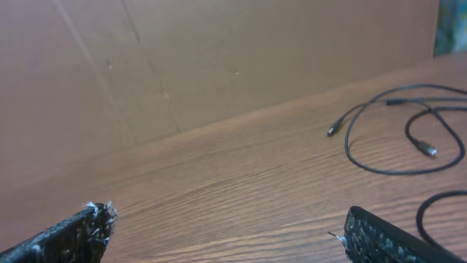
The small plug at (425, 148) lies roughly 0.348 meters from the fingertips.
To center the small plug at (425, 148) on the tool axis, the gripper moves 0.264 meters to the right and 0.084 meters down.
